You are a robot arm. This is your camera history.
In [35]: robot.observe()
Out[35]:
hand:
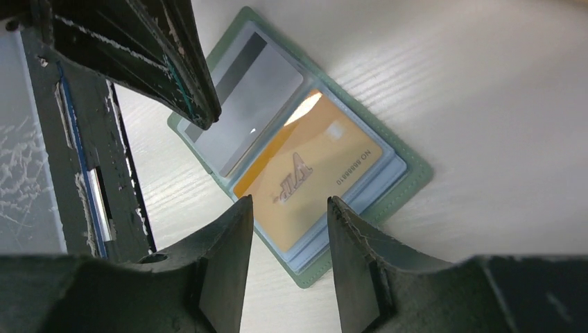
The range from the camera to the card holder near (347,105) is 166mm.
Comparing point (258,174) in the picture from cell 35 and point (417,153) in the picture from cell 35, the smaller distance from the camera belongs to point (417,153) in the picture from cell 35.
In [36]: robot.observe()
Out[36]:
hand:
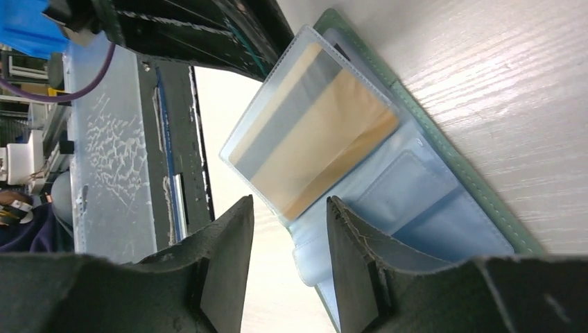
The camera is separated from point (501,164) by 110mm.
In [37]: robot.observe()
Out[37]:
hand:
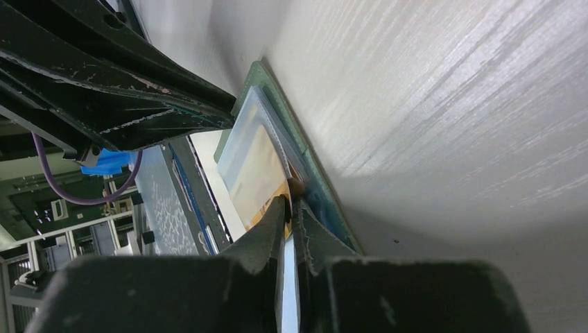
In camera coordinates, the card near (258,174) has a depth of 172mm.
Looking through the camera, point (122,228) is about 3691mm away.
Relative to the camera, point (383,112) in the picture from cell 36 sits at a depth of 132mm.
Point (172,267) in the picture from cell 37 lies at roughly 33mm from the camera.
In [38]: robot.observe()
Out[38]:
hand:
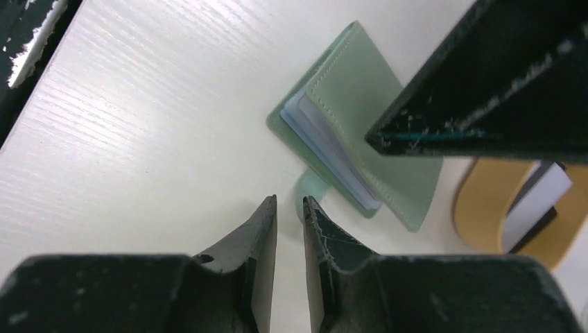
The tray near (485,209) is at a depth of 214mm.
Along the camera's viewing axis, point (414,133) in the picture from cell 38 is 115mm out.
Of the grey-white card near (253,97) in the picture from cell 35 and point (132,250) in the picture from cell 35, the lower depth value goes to the grey-white card near (253,97) in the picture from cell 35.
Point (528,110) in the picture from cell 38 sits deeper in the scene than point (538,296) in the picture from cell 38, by 59mm.
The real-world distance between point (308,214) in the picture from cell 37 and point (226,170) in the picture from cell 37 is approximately 104mm.
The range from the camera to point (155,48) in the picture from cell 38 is 145mm.
